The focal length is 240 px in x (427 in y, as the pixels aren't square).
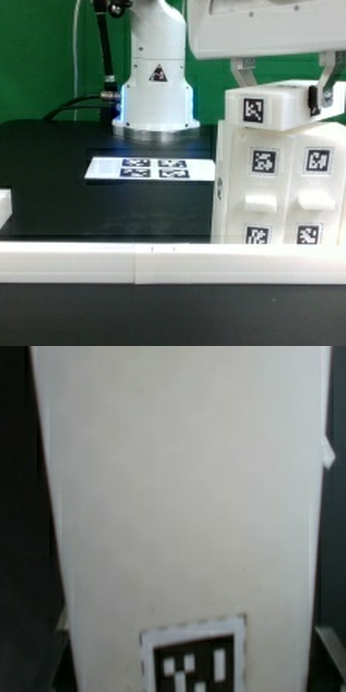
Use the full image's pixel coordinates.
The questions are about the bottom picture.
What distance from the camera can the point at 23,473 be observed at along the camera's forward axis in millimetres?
212

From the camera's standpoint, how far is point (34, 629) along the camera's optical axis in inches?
9.21

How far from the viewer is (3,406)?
202 mm

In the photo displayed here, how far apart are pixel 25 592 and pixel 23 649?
3.4 centimetres

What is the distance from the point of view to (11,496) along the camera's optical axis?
8.42 inches

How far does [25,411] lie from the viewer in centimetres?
20.4

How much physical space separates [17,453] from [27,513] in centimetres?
3.0

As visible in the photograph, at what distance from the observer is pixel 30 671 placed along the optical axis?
0.24 metres

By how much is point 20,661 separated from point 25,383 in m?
0.15

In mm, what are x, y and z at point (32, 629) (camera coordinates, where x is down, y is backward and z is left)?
(61, -234, 136)

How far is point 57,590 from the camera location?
231 millimetres

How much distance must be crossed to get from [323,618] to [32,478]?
29.8 centimetres

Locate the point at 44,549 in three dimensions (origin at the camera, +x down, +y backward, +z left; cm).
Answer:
(1.7, -22.4, 12.0)

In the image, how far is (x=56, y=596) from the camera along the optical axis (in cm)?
23.1

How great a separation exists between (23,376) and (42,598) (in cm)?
11.2

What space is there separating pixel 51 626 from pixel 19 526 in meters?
0.06

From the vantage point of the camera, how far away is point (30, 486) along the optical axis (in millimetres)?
214

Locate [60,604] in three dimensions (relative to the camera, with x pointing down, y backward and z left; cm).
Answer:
(4.7, -23.3, 10.9)
